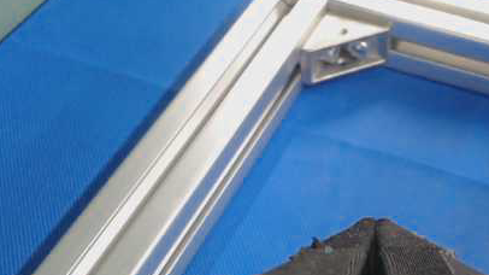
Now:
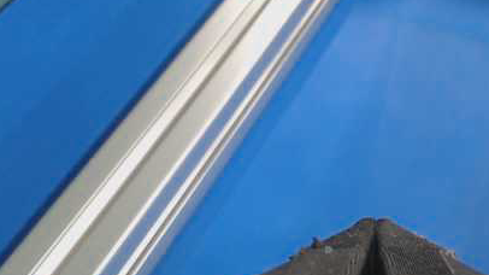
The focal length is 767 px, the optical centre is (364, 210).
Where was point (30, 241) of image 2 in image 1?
out of view
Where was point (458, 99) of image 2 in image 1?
hidden
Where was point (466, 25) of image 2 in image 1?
[420, 151]
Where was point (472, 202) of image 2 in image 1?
out of view
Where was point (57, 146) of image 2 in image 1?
out of view
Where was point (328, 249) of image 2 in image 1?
on the gripper
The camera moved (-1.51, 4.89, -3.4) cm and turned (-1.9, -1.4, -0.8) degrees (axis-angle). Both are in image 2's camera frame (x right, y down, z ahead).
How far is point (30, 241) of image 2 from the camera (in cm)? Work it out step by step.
In image 1: out of view, so can't triangulate
Depth ≈ 26.0 cm
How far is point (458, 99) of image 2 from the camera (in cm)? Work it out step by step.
In image 1: hidden, so can't triangulate
Depth ≈ 31.7 cm
